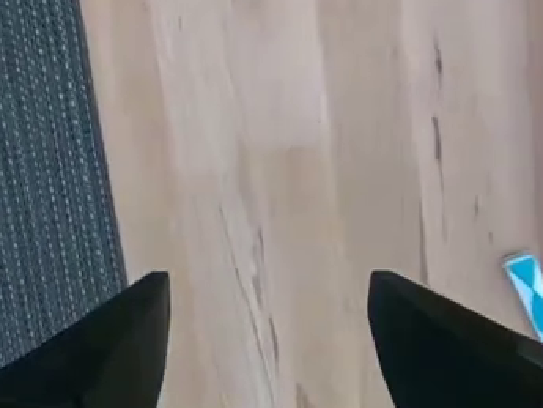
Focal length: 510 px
* **the surface at (44, 89) z distance from camera (mm):** 275
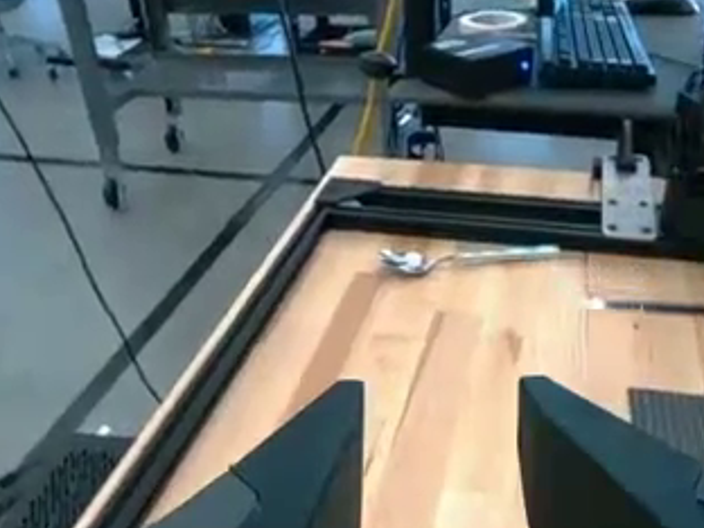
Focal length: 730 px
* **the surface at (454, 12) z distance from camera (mm):** 1232
